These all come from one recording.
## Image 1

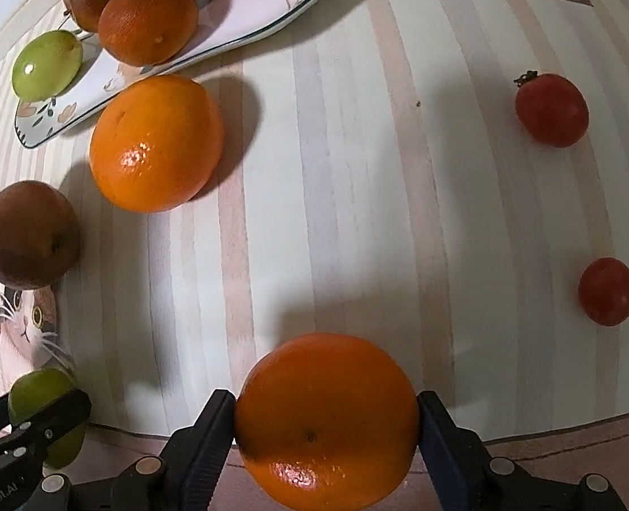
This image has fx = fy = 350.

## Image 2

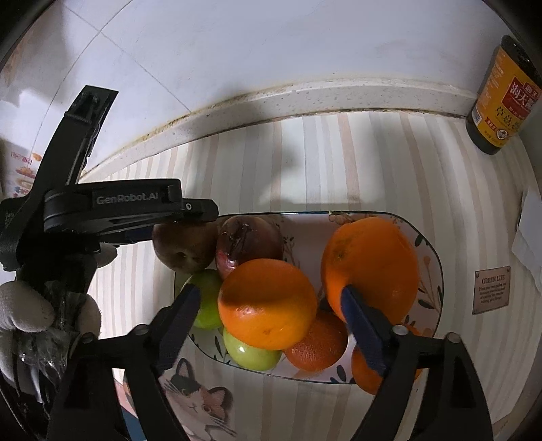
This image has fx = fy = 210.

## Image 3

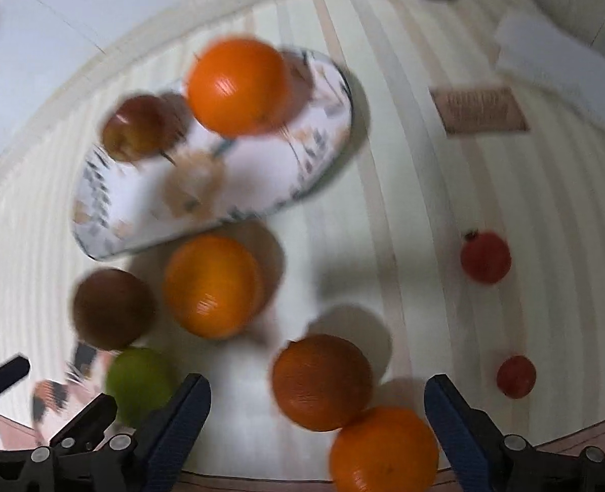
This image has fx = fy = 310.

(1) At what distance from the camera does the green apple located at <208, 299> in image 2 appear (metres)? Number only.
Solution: 0.174
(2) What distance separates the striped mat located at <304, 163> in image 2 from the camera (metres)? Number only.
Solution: 0.226
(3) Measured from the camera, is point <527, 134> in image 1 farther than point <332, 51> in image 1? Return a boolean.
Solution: false
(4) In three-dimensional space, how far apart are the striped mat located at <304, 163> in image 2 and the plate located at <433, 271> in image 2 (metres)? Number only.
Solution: 0.174
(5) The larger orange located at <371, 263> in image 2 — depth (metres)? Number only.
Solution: 0.115
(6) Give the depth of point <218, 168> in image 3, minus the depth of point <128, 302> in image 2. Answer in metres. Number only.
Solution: -0.046
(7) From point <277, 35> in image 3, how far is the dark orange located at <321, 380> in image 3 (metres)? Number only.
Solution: 0.315
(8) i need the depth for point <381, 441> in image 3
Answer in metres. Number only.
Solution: 0.131
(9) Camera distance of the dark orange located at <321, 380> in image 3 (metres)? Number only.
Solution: 0.142
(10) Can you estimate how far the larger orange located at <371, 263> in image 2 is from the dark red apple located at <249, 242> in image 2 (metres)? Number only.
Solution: 0.087
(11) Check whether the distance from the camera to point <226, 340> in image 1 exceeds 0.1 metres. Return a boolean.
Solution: true
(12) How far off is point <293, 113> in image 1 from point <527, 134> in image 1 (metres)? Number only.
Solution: 0.104
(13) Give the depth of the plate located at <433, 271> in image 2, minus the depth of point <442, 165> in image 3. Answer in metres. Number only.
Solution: -0.058
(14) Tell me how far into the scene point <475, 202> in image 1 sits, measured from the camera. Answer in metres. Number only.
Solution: 0.128
